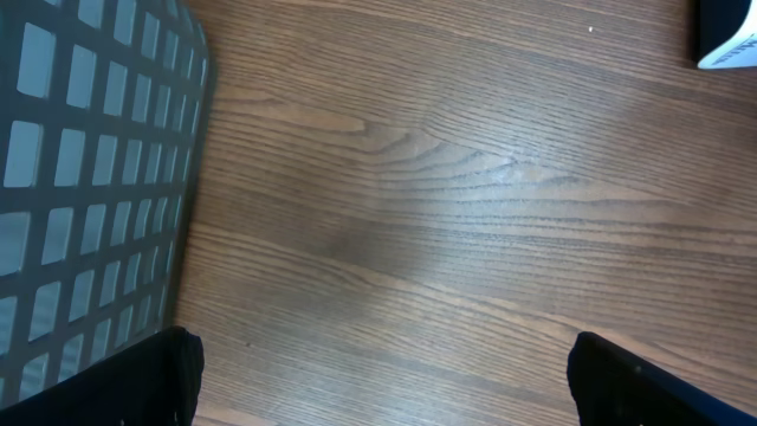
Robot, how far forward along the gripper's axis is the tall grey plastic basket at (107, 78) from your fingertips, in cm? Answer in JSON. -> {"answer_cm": 13.0}
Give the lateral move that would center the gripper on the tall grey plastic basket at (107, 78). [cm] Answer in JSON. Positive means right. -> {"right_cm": -13.6}
